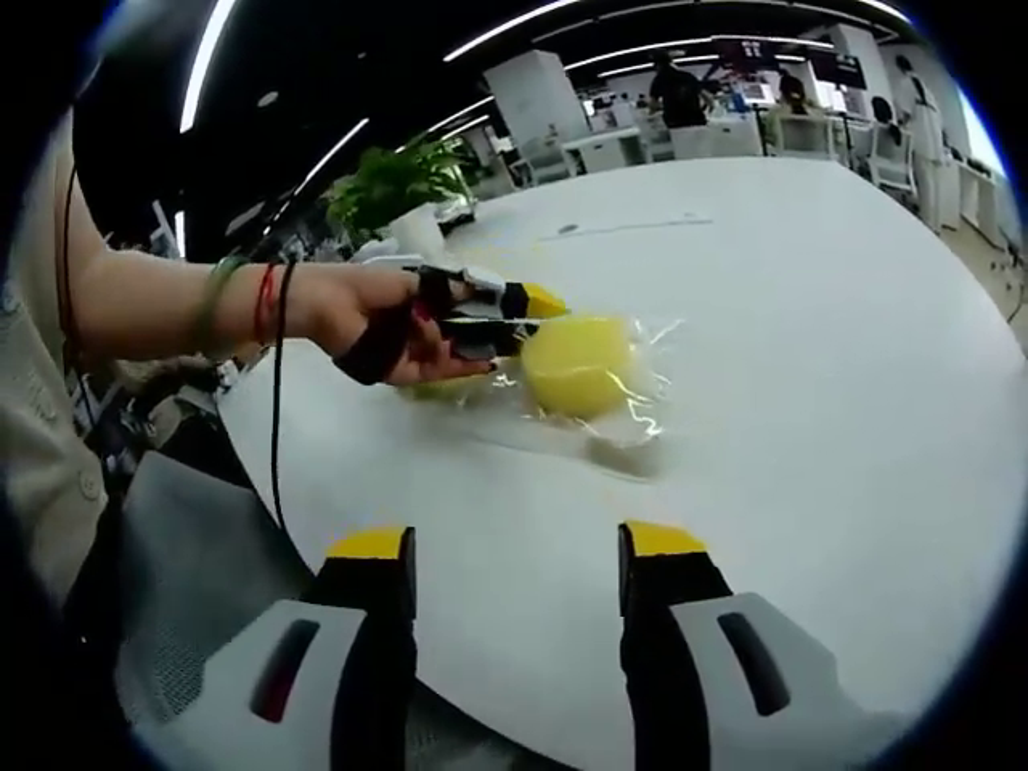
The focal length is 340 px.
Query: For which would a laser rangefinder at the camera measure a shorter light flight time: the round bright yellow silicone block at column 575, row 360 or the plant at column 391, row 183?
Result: the round bright yellow silicone block
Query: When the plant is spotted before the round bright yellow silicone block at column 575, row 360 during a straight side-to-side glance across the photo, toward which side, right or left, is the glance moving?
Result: right
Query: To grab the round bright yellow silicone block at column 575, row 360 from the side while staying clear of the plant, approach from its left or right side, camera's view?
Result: right
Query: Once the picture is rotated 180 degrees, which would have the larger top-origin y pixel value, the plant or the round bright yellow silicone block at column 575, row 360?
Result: the plant
